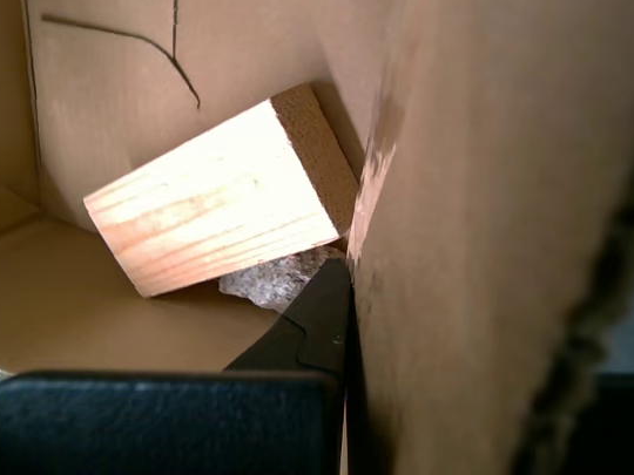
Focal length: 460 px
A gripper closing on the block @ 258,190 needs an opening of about 5.8 cm.
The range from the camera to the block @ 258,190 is 17.4 cm.
